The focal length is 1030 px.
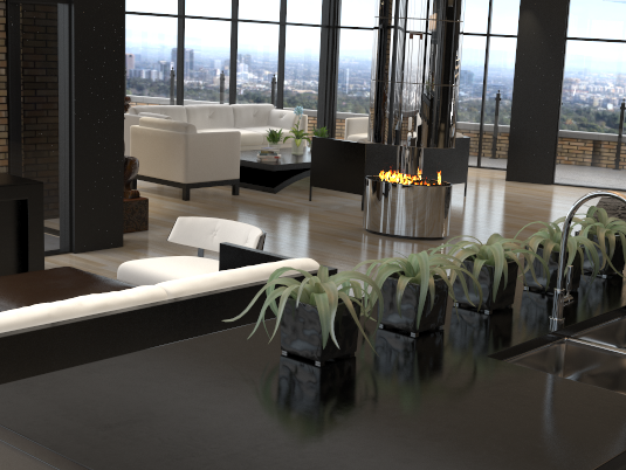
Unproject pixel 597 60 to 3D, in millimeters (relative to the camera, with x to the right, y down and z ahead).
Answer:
(3898, -2399, 13973)

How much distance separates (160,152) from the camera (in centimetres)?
1175

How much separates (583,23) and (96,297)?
442 inches

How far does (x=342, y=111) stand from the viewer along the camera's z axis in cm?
1667

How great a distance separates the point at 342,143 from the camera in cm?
1153

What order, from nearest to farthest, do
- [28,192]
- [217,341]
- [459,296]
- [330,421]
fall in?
[330,421] < [217,341] < [459,296] < [28,192]

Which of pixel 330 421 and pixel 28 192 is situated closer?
pixel 330 421

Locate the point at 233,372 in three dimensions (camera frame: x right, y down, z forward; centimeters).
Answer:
(-19, 33, 249)

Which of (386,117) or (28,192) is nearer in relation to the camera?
(28,192)

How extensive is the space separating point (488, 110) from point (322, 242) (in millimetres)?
7027

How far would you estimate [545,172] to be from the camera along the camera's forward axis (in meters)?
14.4

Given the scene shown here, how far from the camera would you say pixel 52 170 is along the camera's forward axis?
8.50 metres

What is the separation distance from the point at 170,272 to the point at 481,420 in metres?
4.19

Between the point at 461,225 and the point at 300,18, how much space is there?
6.31 metres

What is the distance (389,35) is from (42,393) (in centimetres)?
783

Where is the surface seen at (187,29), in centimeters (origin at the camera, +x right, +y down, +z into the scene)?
(-171, -282, 1440)

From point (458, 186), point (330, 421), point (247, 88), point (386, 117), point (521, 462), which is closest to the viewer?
point (521, 462)

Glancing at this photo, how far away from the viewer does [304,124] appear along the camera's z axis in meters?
15.0

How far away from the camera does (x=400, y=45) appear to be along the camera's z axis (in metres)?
9.63

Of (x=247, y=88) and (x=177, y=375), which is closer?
(x=177, y=375)

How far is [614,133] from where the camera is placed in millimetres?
14039

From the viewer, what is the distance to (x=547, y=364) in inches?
116

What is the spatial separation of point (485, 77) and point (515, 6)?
3.76 feet
